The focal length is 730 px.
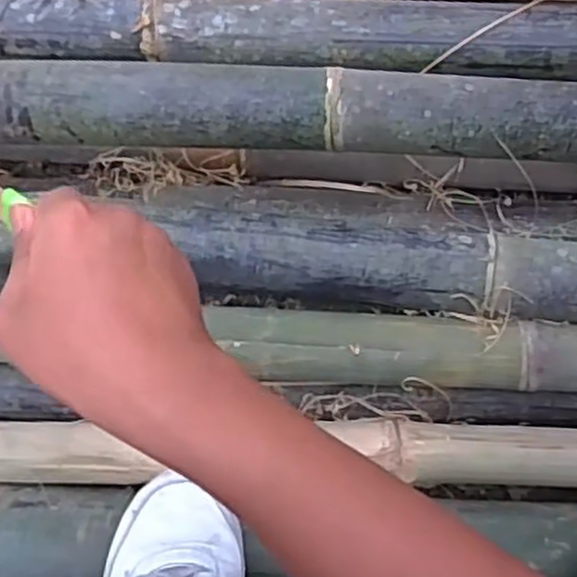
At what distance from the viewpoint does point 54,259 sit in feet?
1.089

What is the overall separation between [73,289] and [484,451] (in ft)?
1.396

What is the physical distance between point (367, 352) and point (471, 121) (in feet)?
0.706

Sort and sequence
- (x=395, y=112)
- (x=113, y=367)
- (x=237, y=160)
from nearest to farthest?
(x=113, y=367)
(x=395, y=112)
(x=237, y=160)

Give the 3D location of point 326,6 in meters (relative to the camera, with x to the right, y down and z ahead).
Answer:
(0.036, -0.270, 0.680)

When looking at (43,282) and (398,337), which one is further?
(398,337)

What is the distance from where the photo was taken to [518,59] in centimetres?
65.6

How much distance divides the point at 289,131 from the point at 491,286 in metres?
0.214

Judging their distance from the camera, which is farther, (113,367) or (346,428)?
(346,428)

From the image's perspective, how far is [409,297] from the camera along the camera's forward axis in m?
0.626

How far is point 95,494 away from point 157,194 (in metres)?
0.272

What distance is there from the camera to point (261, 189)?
28.62 inches

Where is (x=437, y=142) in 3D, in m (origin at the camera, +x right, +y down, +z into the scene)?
(0.126, -0.123, 0.601)

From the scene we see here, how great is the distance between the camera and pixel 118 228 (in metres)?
0.339

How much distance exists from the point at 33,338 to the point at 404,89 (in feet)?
1.248

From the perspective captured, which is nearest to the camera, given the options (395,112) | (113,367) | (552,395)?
(113,367)

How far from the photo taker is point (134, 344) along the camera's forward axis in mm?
317

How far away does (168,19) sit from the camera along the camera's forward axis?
0.690 meters

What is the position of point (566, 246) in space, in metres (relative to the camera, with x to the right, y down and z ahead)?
(0.242, -0.036, 0.616)

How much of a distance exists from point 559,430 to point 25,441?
45.6 centimetres

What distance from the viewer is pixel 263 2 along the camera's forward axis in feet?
2.250

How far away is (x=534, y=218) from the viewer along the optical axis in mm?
669

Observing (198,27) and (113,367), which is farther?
(198,27)
